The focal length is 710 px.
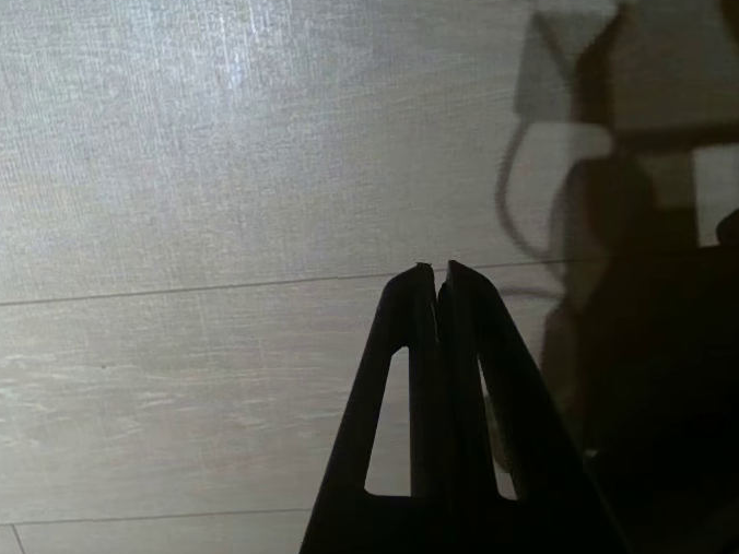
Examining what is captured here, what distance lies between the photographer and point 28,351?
51.7 centimetres

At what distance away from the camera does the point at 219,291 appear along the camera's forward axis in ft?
1.618

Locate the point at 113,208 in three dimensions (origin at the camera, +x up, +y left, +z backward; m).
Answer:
(0.045, 0.169, -0.475)

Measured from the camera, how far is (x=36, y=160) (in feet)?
1.527

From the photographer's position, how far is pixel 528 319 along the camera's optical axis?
0.492m

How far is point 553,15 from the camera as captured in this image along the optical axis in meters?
0.423

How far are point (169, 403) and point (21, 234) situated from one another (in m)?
0.157

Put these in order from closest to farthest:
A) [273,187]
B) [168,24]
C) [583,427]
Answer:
[168,24] < [273,187] < [583,427]

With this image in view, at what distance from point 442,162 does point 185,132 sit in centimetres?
16.3

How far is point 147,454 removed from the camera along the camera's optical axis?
546 millimetres

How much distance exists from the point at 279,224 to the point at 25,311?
0.196 meters

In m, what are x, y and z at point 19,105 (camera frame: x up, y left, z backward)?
(0.107, 0.220, -0.453)

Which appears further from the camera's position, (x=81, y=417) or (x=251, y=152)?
(x=81, y=417)

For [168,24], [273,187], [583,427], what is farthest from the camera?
[583,427]

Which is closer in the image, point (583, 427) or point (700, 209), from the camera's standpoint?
point (700, 209)

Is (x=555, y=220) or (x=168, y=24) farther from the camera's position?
(x=555, y=220)

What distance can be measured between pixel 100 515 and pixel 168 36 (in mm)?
377

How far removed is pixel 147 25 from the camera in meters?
0.434

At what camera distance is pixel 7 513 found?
57.5cm

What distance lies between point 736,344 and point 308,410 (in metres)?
0.307

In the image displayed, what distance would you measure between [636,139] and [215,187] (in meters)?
0.268

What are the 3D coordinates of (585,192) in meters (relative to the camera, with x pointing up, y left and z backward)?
(0.054, -0.139, -0.460)

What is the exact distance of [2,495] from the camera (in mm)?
568
